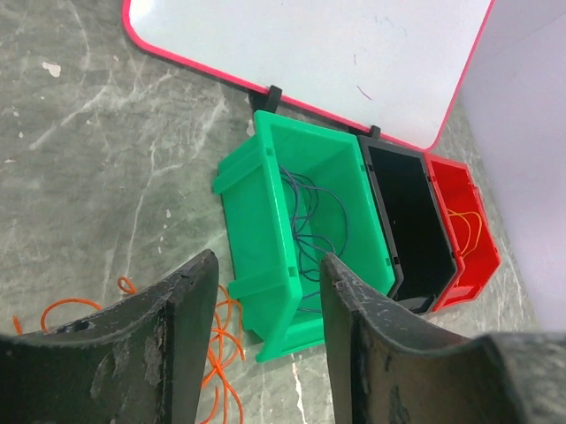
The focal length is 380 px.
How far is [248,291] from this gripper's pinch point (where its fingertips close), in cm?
14.6

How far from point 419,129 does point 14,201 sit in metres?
0.455

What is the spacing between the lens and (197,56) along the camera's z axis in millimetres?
344

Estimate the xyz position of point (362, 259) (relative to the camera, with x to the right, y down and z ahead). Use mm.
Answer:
(71, 43, 344)

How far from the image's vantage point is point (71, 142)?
0.272 metres

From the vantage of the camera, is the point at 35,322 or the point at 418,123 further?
the point at 418,123

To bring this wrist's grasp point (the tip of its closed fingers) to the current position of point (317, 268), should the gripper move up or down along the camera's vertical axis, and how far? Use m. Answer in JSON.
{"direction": "down", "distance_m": 0.036}

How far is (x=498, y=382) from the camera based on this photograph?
0.034 m

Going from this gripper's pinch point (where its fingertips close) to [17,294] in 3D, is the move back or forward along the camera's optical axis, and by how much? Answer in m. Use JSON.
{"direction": "forward", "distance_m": 0.073}

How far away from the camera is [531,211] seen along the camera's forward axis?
77.0cm

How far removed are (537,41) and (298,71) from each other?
664 millimetres

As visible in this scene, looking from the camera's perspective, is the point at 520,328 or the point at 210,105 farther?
the point at 520,328

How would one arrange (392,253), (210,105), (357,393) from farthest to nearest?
(210,105), (392,253), (357,393)

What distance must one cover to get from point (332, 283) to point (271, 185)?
0.165m

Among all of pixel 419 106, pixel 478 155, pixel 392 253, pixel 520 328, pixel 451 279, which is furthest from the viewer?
pixel 478 155

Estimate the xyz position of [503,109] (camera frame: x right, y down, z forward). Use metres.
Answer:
(0.477, -0.221, 0.819)

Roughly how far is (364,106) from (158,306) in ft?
1.346

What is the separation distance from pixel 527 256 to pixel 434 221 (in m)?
0.492

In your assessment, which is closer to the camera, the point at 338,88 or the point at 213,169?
the point at 213,169

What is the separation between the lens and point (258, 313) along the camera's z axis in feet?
0.941

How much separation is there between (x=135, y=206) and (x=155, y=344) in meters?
0.228

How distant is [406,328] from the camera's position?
7.7 centimetres

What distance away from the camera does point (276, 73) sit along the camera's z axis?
1.264 ft

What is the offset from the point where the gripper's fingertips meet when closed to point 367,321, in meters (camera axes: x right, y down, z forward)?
(0.024, 0.005, -0.068)

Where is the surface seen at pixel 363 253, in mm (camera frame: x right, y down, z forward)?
(73, 37, 343)

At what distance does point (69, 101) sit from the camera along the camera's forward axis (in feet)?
0.923

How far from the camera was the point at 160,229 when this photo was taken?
0.294 m
